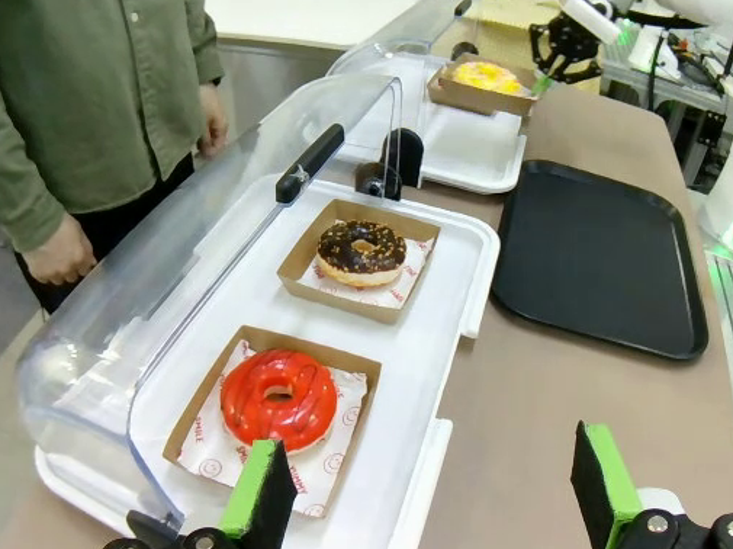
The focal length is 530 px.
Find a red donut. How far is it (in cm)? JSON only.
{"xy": [280, 392], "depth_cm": 43.2}
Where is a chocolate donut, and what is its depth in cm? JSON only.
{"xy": [360, 254], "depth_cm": 56.4}
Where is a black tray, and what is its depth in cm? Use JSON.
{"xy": [597, 256], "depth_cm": 67.3}
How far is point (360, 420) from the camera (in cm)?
43.6
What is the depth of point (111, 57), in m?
0.519
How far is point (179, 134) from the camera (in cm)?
69.7
